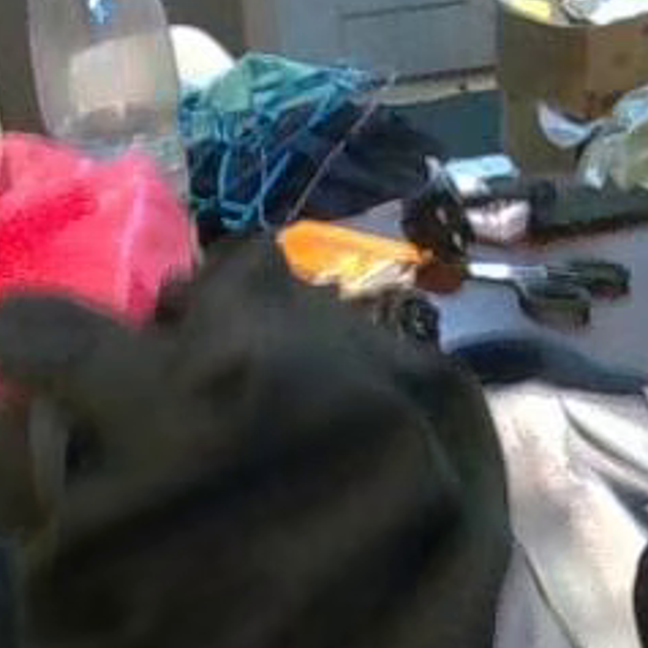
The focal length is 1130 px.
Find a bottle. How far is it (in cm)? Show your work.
Location: (99, 31)
Opposite edges: (32, 22), (161, 3)
Apparent size = √((161 − 32)² + (22 − 3)²) = 130 px
Physical size ≈ 6.9 cm
Depth = focal length × physical size ÷ apparent size = 1130 × 6.9 ÷ 130 = 60.0 cm
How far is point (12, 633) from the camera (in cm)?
10.6
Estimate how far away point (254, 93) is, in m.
1.357
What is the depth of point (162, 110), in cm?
61.7
